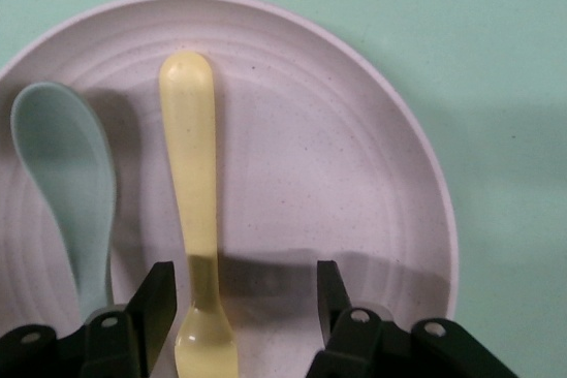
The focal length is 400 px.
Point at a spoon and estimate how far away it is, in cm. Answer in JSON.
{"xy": [59, 139], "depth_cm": 15.2}
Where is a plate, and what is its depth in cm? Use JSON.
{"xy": [329, 174], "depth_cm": 16.4}
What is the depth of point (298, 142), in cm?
16.5
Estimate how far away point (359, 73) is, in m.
0.146
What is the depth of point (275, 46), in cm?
15.8
